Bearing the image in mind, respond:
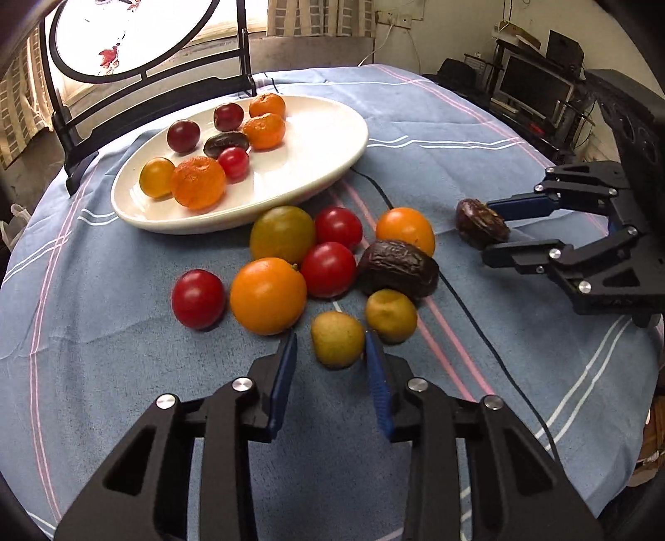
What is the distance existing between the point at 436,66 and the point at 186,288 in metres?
1.54

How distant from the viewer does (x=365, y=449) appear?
97 mm

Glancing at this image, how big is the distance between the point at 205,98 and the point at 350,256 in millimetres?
398

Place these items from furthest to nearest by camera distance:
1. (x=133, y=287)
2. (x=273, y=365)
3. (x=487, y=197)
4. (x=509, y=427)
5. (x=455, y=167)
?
(x=455, y=167) > (x=487, y=197) > (x=133, y=287) > (x=273, y=365) > (x=509, y=427)

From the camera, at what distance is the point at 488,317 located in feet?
0.46

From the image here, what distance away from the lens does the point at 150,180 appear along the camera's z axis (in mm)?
170

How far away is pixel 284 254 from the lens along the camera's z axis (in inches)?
5.41

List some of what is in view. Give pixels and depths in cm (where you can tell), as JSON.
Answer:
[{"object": "small yellow-green fruit", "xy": [337, 339], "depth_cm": 11.1}, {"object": "white plate", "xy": [333, 125], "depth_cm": 24.6}, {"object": "thin black cable", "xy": [476, 326]}, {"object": "round screen", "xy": [131, 35]}]

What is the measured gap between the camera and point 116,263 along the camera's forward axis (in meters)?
0.15

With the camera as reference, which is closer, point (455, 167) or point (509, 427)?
point (509, 427)

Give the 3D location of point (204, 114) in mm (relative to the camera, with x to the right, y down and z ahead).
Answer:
(-165, -211, 261)

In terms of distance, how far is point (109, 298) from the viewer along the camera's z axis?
0.14m

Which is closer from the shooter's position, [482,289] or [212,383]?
[212,383]

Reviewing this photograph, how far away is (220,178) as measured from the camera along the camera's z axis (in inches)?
6.69

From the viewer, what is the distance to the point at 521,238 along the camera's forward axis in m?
0.16

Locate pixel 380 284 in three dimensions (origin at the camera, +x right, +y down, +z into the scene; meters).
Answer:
(0.025, 0.005, 0.123)

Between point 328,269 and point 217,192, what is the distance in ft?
0.36

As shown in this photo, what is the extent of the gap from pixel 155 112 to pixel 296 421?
1.532 ft
